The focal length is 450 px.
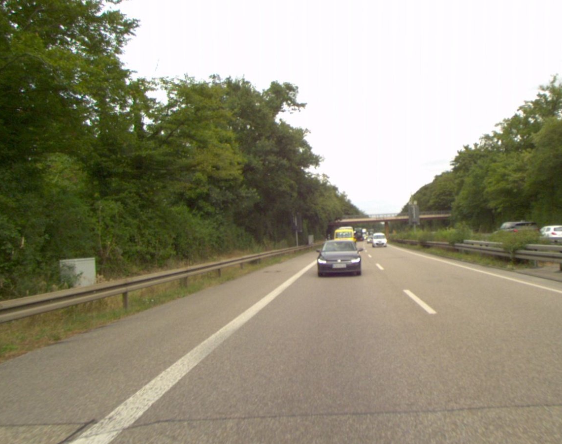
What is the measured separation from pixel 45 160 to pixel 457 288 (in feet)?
40.3

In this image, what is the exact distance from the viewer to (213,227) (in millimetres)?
29534

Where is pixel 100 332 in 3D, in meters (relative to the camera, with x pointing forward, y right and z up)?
(8.84, -3.27, -2.10)

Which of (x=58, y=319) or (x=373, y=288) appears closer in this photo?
(x=58, y=319)

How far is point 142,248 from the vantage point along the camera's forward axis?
65.4ft

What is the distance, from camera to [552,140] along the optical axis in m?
44.0

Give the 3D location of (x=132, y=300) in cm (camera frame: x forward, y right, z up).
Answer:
(1217, -372, -206)

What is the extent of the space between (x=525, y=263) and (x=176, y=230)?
16.6m

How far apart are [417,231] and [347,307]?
3899 centimetres

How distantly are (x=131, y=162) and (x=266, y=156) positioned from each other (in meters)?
15.7

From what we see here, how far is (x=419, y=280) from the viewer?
12073 mm

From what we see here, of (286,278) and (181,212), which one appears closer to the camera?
(286,278)

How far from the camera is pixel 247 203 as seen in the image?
122 feet

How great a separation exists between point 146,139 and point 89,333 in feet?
48.5

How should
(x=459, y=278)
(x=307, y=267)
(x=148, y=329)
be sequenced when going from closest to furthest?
(x=148, y=329), (x=459, y=278), (x=307, y=267)

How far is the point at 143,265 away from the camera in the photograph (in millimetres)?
21151

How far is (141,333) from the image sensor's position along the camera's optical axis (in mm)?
8423

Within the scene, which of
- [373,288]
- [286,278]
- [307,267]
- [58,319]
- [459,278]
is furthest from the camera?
[307,267]

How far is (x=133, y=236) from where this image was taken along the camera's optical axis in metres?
19.2

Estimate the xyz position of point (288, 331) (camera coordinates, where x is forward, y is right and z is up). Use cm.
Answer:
(791, 20, -195)

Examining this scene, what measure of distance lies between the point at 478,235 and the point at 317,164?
27741 mm

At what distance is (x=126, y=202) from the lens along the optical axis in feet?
63.5

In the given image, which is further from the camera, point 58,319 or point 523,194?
point 523,194
